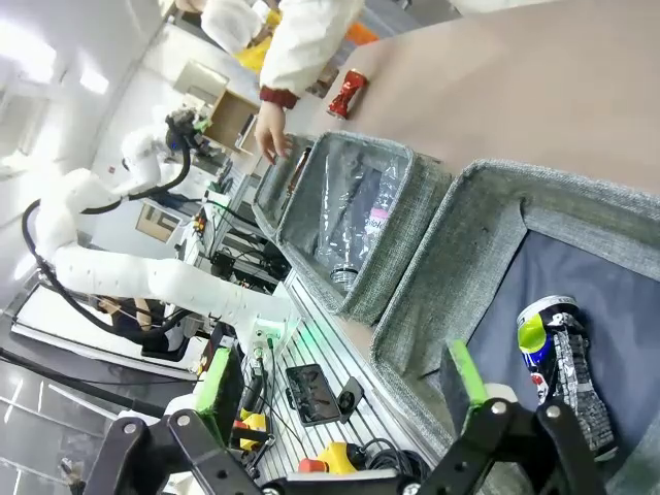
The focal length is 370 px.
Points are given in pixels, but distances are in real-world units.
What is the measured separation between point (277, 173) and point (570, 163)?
762mm

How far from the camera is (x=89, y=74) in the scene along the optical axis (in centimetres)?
311.6

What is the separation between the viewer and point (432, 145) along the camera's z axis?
0.531 meters

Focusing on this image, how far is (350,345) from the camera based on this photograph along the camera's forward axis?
75.7cm

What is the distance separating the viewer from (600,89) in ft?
0.990

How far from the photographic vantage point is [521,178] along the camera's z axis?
0.943 feet

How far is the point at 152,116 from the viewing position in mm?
4424

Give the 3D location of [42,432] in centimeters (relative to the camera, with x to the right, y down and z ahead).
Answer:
(-256.3, 158.0, 235.9)

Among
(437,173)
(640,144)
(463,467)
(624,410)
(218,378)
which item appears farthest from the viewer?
(437,173)

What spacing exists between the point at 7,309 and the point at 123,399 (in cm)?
373.3

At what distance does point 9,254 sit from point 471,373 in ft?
14.357

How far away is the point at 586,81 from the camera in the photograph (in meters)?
0.320

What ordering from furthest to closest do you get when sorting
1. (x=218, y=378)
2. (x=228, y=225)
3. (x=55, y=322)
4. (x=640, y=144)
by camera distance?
(x=55, y=322)
(x=228, y=225)
(x=640, y=144)
(x=218, y=378)

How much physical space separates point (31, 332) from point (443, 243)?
391.2 centimetres

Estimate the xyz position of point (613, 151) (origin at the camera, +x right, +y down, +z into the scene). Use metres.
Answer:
(0.270, -0.099, 0.277)

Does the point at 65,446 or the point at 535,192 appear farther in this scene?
the point at 65,446

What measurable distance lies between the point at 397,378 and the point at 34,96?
149.13 inches

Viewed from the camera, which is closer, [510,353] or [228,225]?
[510,353]

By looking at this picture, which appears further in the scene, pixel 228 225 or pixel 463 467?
pixel 228 225

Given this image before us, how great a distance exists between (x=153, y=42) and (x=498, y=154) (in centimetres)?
541.3

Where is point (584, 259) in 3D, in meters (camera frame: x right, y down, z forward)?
(0.217, 0.004, 0.271)

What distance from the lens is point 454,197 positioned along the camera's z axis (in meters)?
0.332

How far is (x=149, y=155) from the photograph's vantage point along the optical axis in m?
0.993
